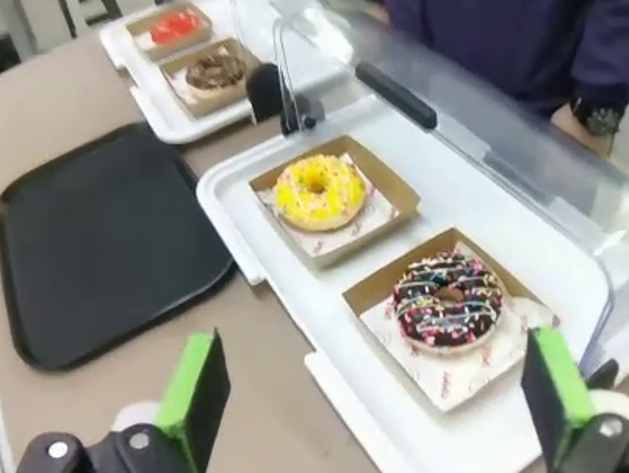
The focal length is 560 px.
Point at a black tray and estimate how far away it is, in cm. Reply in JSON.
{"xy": [110, 248], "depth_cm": 58.9}
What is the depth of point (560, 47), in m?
0.595
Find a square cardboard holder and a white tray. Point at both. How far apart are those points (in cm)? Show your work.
Square cardboard holder: pixel (451, 381), depth ≈ 43.3 cm
White tray: pixel (488, 437), depth ≈ 39.3 cm
Difference across the image ≈ 4.2 cm
Depth difference = 43.3 - 39.3 = 4.0 cm
Distance = √(difference across the image² + depth difference²) = √(4.2² + 4.0²) = 5.8 cm
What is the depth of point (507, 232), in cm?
54.8
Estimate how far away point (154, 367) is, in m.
0.473
